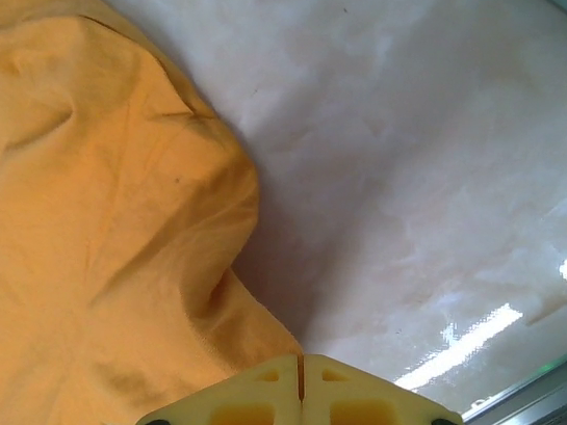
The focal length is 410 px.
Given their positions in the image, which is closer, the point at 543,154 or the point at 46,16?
the point at 543,154

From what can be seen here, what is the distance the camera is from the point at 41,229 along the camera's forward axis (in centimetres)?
23.0

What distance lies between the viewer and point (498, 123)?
0.147 meters

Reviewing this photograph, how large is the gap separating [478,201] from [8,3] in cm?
24.9

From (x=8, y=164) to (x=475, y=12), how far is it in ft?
0.763

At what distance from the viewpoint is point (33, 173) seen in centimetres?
21.8

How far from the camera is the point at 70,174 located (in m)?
0.216

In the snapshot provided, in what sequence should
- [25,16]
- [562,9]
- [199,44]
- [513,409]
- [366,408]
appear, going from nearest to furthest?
[366,408] → [562,9] → [513,409] → [199,44] → [25,16]

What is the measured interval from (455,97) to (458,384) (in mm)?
117

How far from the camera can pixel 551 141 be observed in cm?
14.2

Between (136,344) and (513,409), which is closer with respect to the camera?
(513,409)

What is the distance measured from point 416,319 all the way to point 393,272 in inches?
0.87

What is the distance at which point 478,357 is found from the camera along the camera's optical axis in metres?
0.163

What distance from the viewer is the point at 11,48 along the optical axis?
0.708 ft

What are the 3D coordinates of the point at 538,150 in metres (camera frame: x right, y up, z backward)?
(0.092, 0.022, -0.144)

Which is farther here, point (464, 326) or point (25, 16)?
point (25, 16)

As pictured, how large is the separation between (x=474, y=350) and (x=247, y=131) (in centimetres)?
13.5

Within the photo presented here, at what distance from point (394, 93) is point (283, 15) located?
5.8 cm

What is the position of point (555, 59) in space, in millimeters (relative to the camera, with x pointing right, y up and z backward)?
(94, 53, -138)

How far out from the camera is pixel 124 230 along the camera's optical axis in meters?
0.201

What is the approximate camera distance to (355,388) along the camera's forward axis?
0.237 feet

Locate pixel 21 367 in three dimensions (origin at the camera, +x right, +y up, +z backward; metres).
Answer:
(-0.169, -0.100, -0.264)

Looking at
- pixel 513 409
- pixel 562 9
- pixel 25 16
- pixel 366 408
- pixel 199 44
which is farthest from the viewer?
pixel 25 16
